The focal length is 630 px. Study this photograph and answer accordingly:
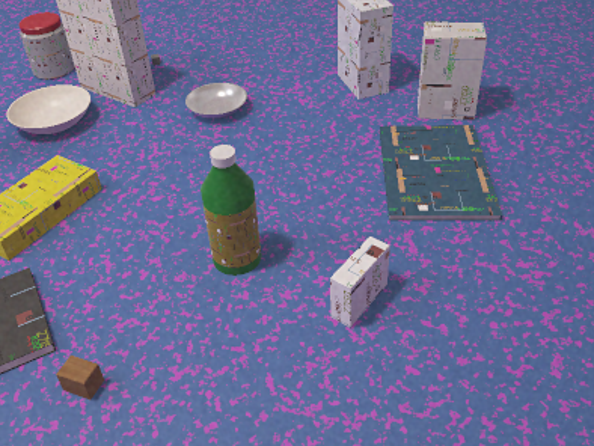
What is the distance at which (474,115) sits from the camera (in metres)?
1.094

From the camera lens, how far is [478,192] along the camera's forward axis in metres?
0.940

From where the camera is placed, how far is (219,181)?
2.497ft

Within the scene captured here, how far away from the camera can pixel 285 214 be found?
93.7cm

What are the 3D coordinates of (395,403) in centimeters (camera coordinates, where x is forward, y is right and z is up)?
(70.2, 10.6, -19.2)

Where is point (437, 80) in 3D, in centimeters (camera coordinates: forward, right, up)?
(105.7, 23.7, 24.0)

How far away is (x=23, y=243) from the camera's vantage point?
0.897 metres

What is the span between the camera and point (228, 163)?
2.461 feet

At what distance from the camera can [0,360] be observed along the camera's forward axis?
742 millimetres

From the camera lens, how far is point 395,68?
125.0cm

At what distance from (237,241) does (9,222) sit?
1.127 feet

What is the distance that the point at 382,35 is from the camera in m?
1.096

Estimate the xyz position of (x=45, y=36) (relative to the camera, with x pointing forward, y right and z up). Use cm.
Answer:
(121.5, -49.7, 37.0)
